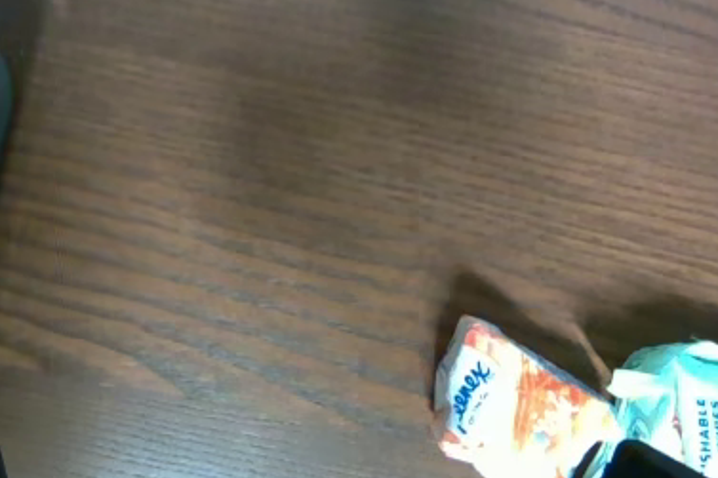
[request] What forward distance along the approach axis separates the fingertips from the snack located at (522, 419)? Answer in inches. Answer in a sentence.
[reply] The forward distance from the fingertips along the gripper's pointing direction to the snack located at (522, 419) is 3.9 inches.
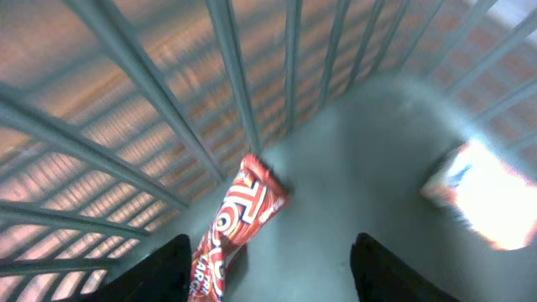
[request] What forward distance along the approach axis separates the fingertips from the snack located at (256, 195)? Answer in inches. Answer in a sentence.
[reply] The forward distance from the fingertips along the gripper's pointing direction to the snack located at (256, 195) is 3.8 inches.
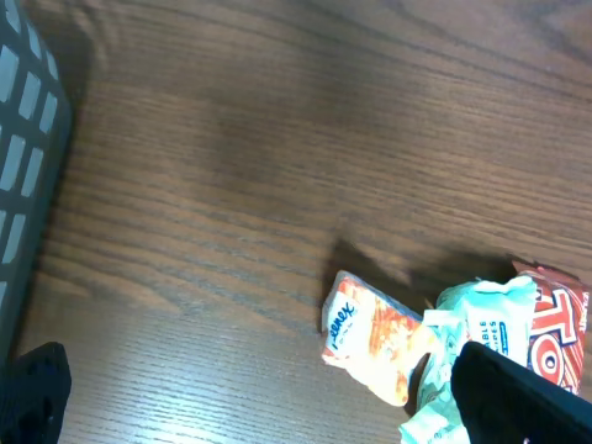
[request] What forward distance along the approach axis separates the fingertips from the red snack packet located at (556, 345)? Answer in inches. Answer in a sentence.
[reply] The forward distance from the fingertips along the gripper's pointing direction to the red snack packet located at (556, 345) is 4.4 inches.
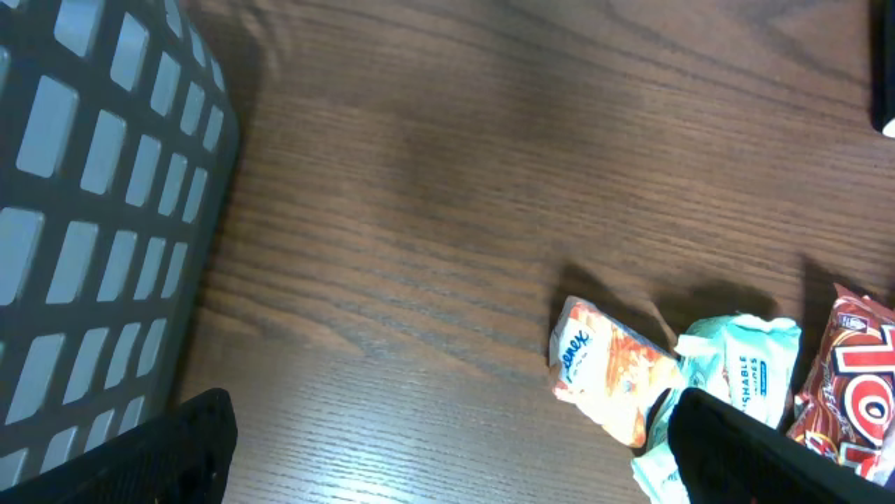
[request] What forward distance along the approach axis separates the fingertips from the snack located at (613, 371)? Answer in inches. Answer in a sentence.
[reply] The forward distance from the fingertips along the gripper's pointing direction to the snack located at (613, 371) is 4.0 inches.
